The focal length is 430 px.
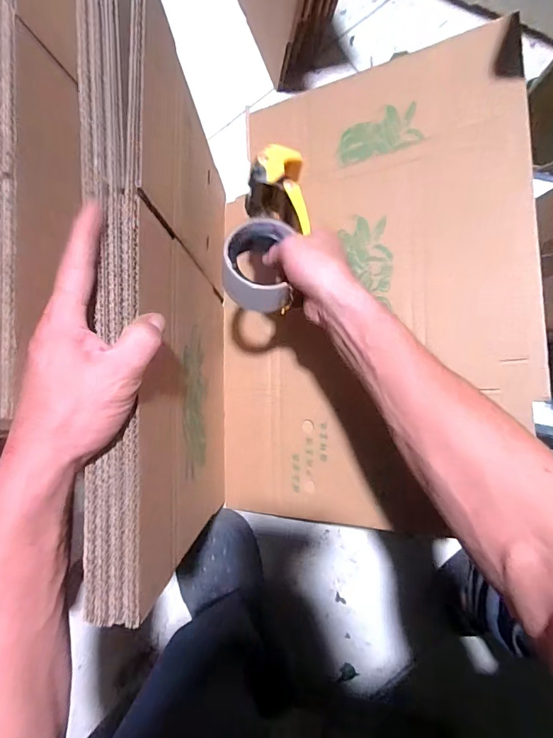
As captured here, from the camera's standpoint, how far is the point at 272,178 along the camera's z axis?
448 millimetres

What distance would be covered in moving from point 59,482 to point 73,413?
4.4 centimetres

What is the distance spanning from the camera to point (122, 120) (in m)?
0.297

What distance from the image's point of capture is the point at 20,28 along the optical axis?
310mm

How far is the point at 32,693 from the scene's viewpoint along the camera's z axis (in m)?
0.245

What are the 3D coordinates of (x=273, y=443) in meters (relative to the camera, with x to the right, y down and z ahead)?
(-0.004, 0.102, 0.582)

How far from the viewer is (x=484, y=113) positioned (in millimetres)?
510

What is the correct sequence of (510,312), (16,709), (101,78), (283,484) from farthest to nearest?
(283,484), (510,312), (101,78), (16,709)

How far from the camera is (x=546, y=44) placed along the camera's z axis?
693 millimetres

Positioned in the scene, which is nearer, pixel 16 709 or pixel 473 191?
pixel 16 709

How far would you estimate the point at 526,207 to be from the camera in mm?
481

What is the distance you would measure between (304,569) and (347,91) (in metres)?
0.684

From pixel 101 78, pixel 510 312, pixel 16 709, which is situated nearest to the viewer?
pixel 16 709

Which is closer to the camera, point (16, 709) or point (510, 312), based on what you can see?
point (16, 709)

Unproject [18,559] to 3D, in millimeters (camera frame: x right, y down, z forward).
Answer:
(-149, 110, 245)

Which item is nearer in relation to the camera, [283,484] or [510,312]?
[510,312]

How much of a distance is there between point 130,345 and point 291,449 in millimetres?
345

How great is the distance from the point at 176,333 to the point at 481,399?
25.2 cm

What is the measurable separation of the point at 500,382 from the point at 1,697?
0.479 metres

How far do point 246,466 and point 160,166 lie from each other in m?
0.393

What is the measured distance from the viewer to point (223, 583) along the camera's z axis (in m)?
0.569

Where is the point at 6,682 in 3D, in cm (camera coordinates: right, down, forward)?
(-15.1, 17.5, 23.6)

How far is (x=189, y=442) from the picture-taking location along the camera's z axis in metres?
0.416
